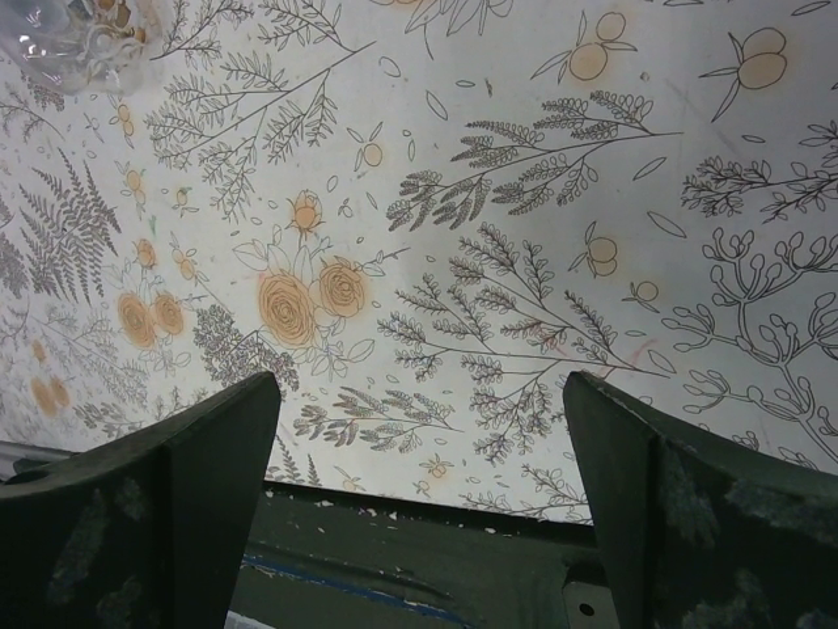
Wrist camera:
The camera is 18.0 cm above the table.
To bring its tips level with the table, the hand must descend 6.6 cm.
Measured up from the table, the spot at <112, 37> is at 2.7 cm.
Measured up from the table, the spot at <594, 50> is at 0.0 cm.
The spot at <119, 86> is 2.2 cm above the table.
